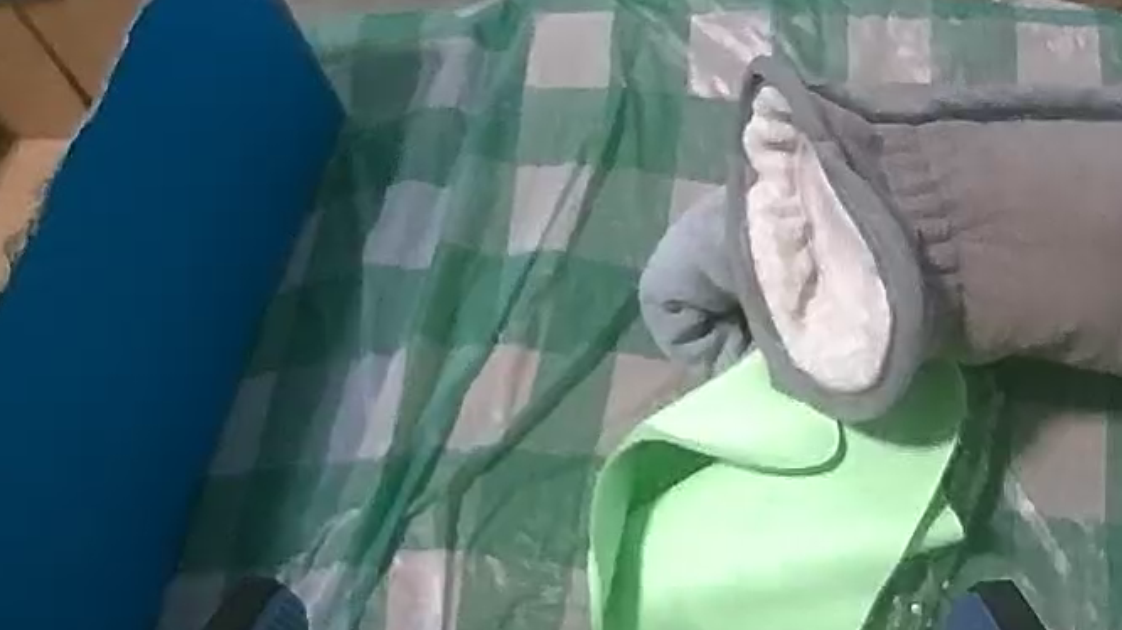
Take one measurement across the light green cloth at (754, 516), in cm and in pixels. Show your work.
Physical span ≈ 7.6 cm
Endpoints: (637, 426), (871, 606)
Span in pixels = √((871 − 637)² + (606 − 426)²) = 295 px
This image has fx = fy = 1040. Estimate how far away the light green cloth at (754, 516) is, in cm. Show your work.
Distance = focal length × physical span ÷ span in pixels = 1040 × 7.6 ÷ 295 = 26.8 cm
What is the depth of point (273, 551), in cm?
28.6
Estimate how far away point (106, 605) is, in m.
0.27
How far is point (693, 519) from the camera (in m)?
0.27
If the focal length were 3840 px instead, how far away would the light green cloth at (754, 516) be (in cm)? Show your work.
Distance = focal length × physical span ÷ span in pixels = 3840 × 7.6 ÷ 295 = 98.9 cm
